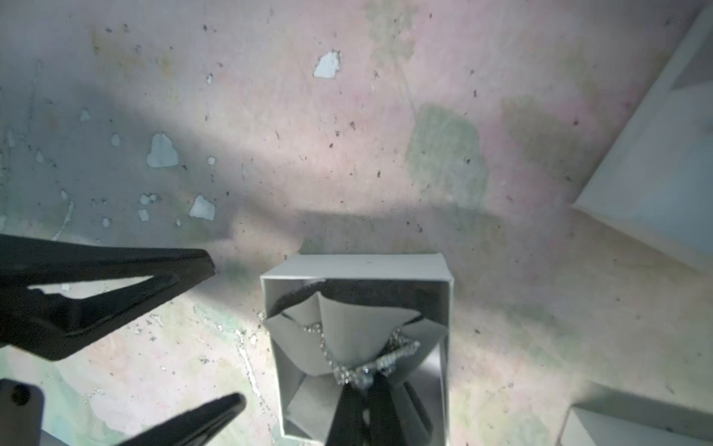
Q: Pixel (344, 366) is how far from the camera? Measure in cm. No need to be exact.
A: about 8 cm
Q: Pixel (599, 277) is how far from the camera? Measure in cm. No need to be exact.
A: about 10 cm
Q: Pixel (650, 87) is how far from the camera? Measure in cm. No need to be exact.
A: about 9 cm
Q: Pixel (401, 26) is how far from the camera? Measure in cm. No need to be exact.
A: about 10 cm
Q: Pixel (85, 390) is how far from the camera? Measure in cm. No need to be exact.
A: about 19 cm
